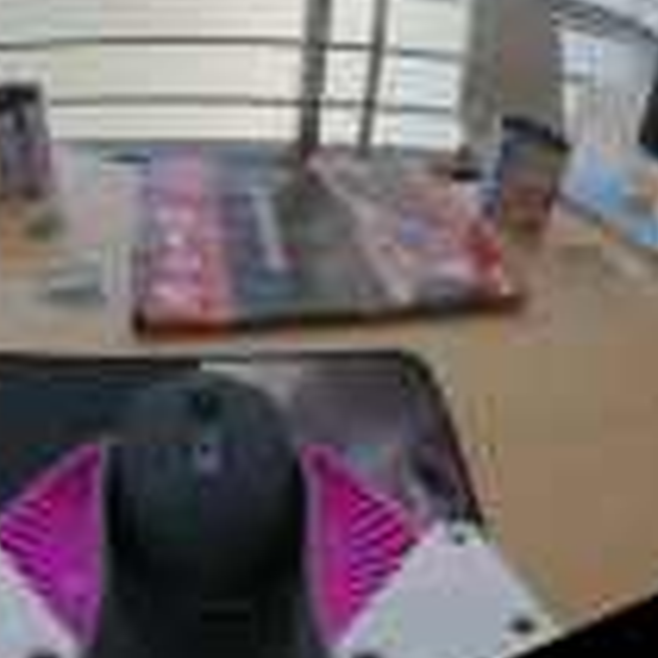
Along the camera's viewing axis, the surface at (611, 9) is 66.3 in out.
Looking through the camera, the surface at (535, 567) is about 9.9 in away.
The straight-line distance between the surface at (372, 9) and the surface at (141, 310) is 61.4 in.
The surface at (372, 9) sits 59.6 in from the camera.
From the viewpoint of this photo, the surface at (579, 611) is 9.2 in away.
